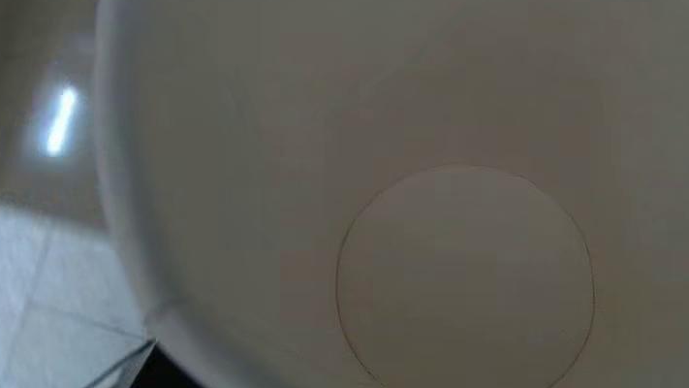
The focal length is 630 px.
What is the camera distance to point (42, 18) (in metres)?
0.349

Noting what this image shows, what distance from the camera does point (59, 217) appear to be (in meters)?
0.334

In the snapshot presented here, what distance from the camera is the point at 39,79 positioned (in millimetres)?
346

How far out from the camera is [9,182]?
1.126 feet

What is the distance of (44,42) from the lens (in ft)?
1.140

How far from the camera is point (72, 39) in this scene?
34.3 cm

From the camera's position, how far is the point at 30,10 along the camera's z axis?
344mm

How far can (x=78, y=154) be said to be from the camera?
335mm
